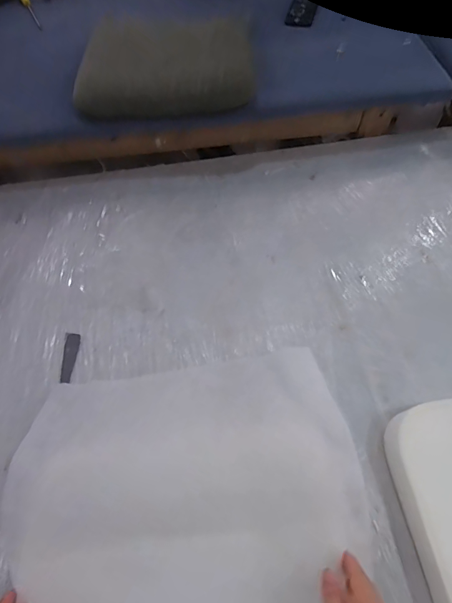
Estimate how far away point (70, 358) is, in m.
0.712
